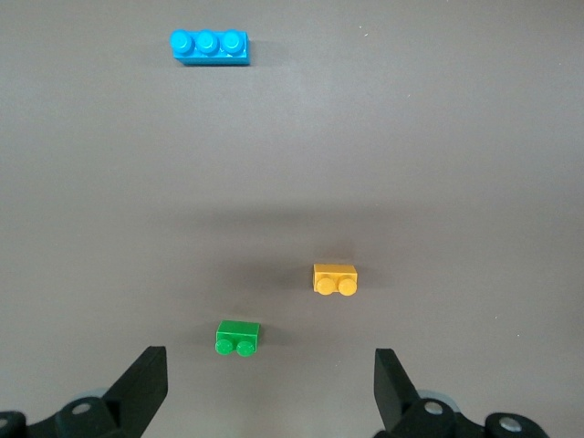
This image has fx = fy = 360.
Operator: width of the block located at x=195, y=47?
Options: 151mm | 81mm | 283mm | 43mm
Robot: 43mm
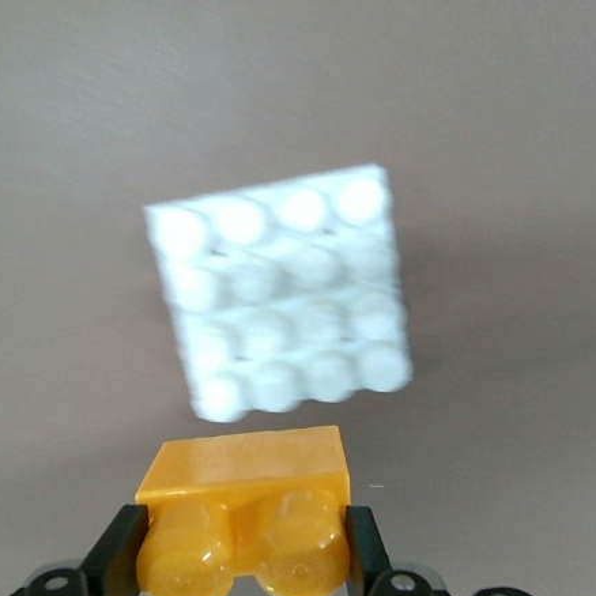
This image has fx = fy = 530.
Operator: width of the yellow block?
Options: 53mm | 78mm
Robot: 53mm
